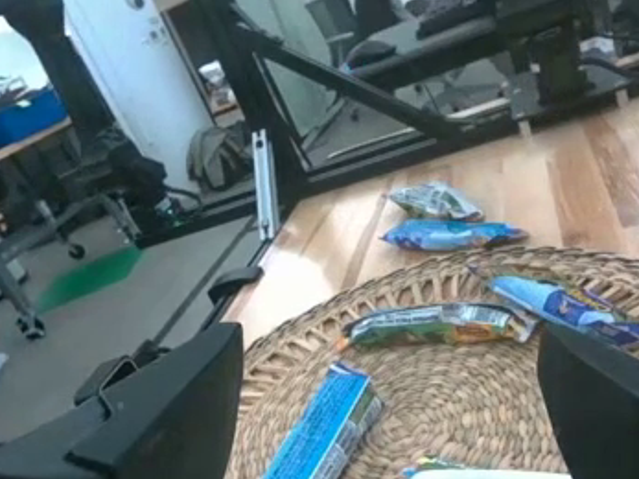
Query: I'd like to know the distance between the point at (627, 118) and the point at (558, 96).
1) 8.9 cm
2) 4.0 cm
3) 19.4 cm
Result: 1) 8.9 cm
Query: I'd like to know the distance between the point at (352, 317) and the point at (170, 150).
1) 159.3 cm
2) 343.8 cm
Result: 2) 343.8 cm
Query: I'd like to know the distance between the point at (429, 50) and the point at (256, 277).
1) 36.7 cm
2) 16.9 cm
3) 79.6 cm
Result: 3) 79.6 cm
